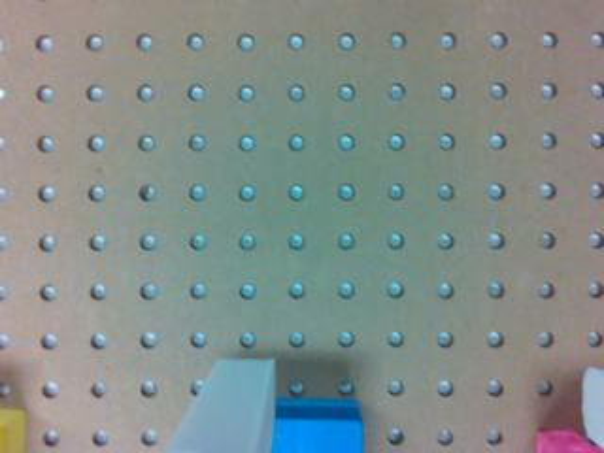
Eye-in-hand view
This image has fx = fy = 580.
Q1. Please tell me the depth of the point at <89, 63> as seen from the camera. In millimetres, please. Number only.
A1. 296

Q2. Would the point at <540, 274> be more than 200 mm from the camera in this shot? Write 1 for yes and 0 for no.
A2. 1

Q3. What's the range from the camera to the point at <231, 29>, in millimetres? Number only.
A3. 295

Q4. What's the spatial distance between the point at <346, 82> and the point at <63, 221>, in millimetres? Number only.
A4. 161

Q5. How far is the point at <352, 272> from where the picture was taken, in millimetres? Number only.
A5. 298

